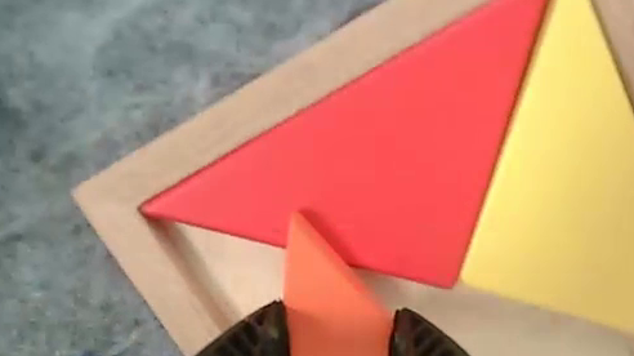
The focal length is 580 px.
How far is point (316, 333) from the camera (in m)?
0.129
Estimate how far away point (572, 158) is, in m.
0.133
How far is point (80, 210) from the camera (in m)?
0.133
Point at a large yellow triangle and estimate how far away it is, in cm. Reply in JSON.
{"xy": [576, 237], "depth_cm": 13.7}
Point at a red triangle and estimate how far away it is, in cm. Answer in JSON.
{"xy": [387, 161], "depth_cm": 12.9}
